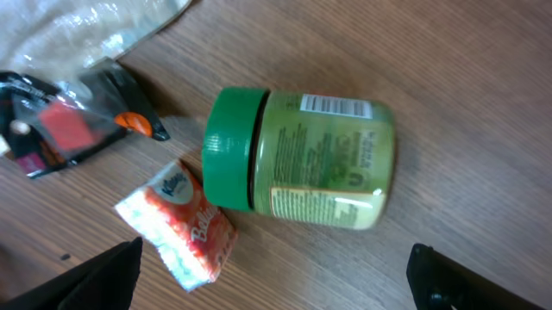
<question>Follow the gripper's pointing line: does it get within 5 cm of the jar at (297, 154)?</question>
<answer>yep</answer>
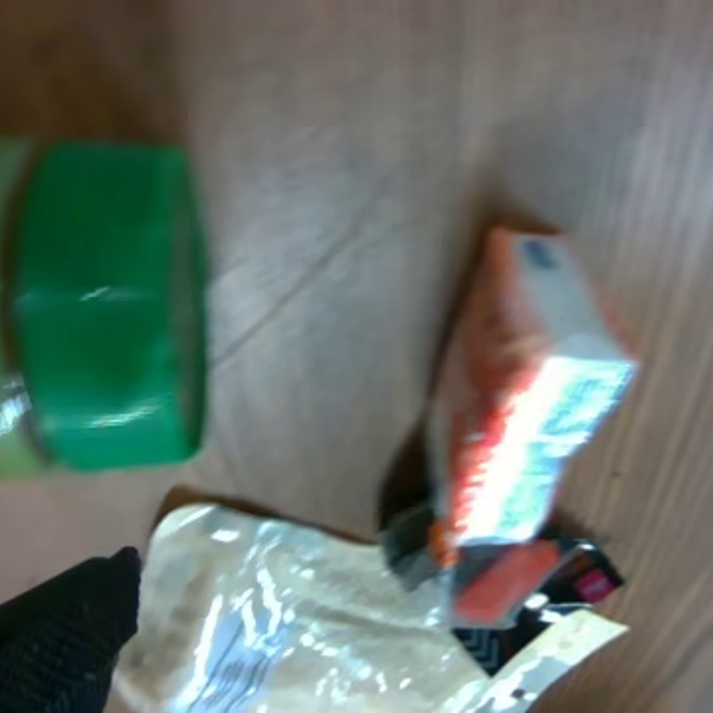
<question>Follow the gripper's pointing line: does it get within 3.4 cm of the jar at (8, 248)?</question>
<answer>nope</answer>
